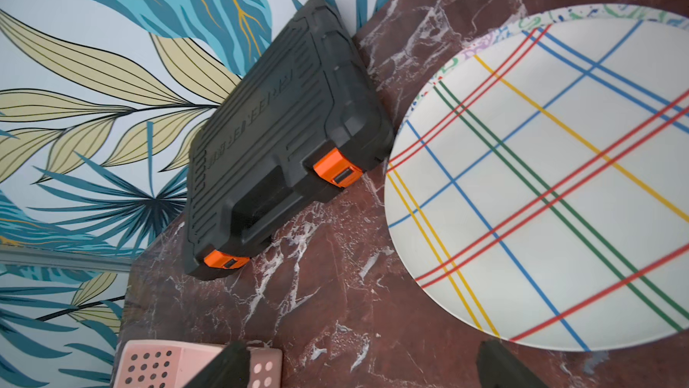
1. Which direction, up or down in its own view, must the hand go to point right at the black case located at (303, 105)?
Judging by the wrist camera, the tool tip reaches alignment with the black case located at (303, 105) by moving up.
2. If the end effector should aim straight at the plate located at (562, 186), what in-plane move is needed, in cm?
The lateral and vertical move bringing the gripper in line with the plate located at (562, 186) is 15.6cm right and 0.9cm up.
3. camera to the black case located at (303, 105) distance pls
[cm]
The camera sees the black case located at (303, 105) at a depth of 31.7cm.
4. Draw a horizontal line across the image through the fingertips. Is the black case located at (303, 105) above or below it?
In the image, the black case located at (303, 105) is above the fingertips.
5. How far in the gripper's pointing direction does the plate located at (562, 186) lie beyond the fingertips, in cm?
Along the tool axis, the plate located at (562, 186) sits beyond the tool tip by 12.7cm.
